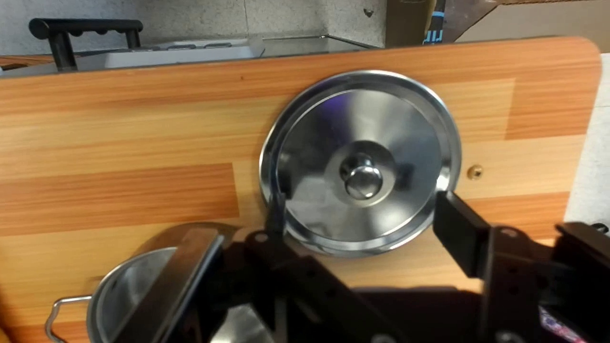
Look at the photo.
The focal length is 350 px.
would the steel lid located at (361, 138) be more than 0.2 metres across
Yes or no?
no
Give me the depth of the wooden counter located at (119, 134). Measure in m.
Around 0.161 metres.
Let me know the depth of the steel lid located at (361, 138). Measure in m.
About 0.161 metres from the camera.
Give me the depth of the steel pot located at (126, 279). Measure in m.
Depth: 0.167 metres.
